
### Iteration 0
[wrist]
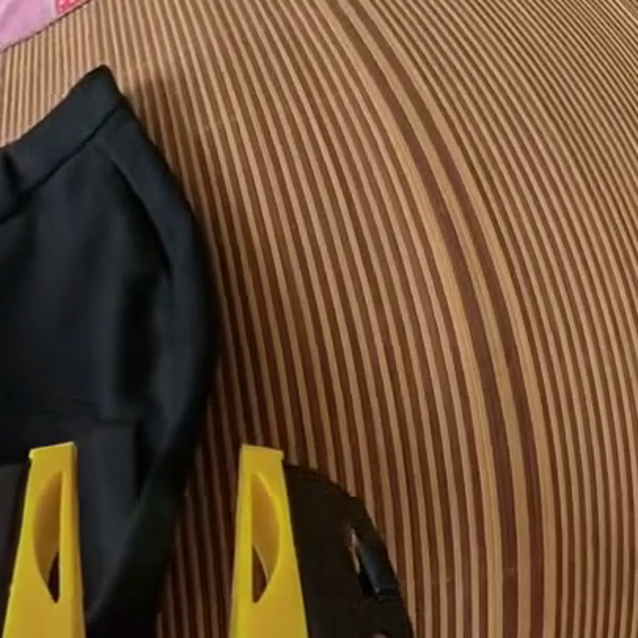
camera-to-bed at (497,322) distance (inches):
8.5

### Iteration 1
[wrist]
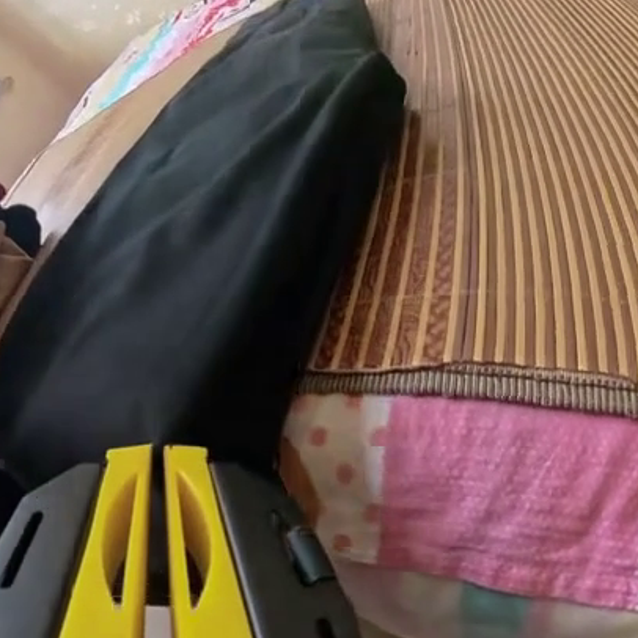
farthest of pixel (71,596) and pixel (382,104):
pixel (382,104)
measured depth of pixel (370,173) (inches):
10.7

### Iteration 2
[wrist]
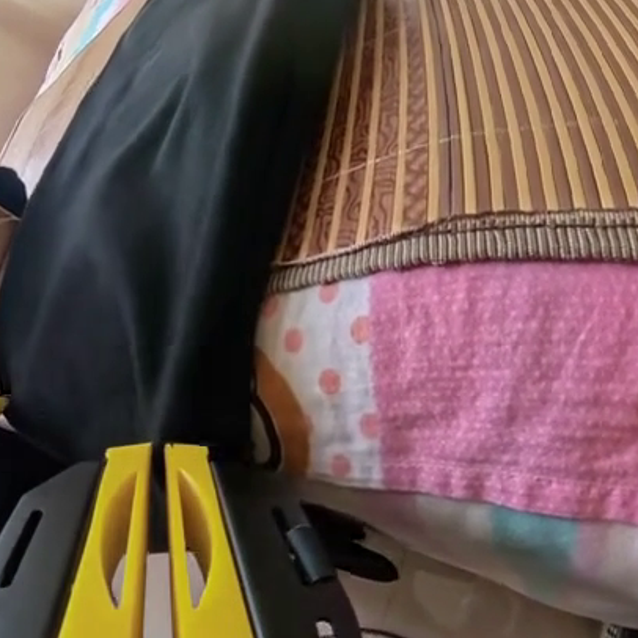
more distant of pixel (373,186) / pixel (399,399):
pixel (373,186)
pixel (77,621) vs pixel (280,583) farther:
pixel (280,583)
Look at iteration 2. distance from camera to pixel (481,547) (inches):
5.4
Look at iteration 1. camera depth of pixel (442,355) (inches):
7.2
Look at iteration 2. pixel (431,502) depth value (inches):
5.6
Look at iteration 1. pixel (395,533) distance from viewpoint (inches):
6.7
